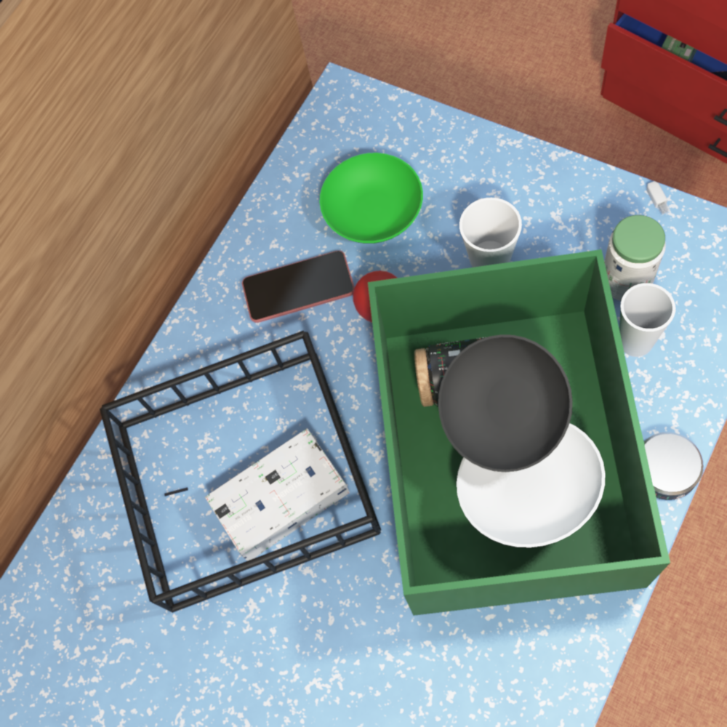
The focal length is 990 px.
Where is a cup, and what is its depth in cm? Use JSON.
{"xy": [644, 314], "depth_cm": 135.4}
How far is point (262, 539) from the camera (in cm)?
128.8
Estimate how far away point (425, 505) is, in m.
1.326
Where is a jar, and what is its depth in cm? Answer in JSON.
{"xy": [634, 254], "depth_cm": 129.1}
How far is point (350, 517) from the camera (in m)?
1.334
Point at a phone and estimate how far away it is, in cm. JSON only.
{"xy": [297, 286], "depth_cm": 146.5}
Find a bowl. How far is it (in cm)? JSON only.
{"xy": [505, 403], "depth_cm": 124.1}
